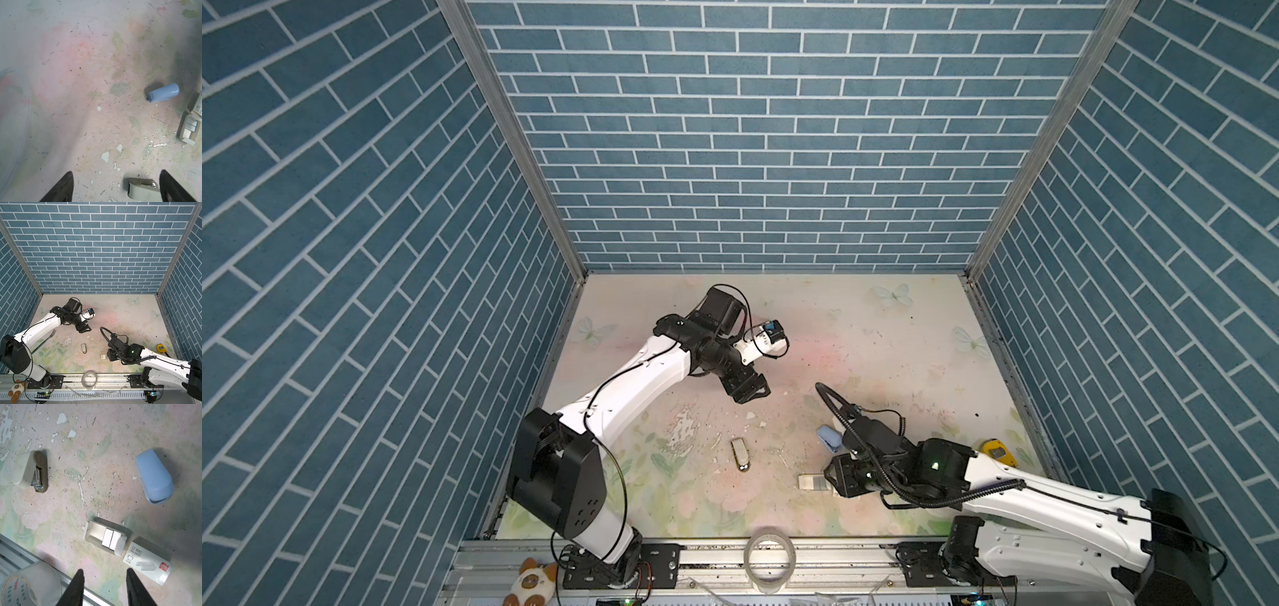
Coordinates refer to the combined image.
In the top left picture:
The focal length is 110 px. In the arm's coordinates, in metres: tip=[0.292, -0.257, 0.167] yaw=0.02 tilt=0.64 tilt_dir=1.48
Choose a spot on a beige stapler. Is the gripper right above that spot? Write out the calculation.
Beige stapler: at (144, 188)
Where the gripper would land: (108, 147)
Gap right in the picture ≈ 0.070 m
Gap up in the picture ≈ -0.070 m
Picture right, in the arm's axes = (cos(yaw), sin(yaw)) = (cos(0.02), sin(0.02)) = (1.000, 0.020)
Picture up, in the arm's axes = (-sin(yaw), cos(yaw)) = (-0.020, 1.000)
Move = gap right · picture right + gap up · picture up = 0.070 · (1.000, 0.020) + (-0.070) · (-0.020, 1.000) = (0.071, -0.069) m
Goal = tip + move = (0.292, -0.257) + (0.071, -0.069) = (0.363, -0.326) m
Distance to move = √(0.071² + (-0.069)²) = 0.099 m
Lined up (within 0.02 m)? 0.099 ≥ 0.02, so no
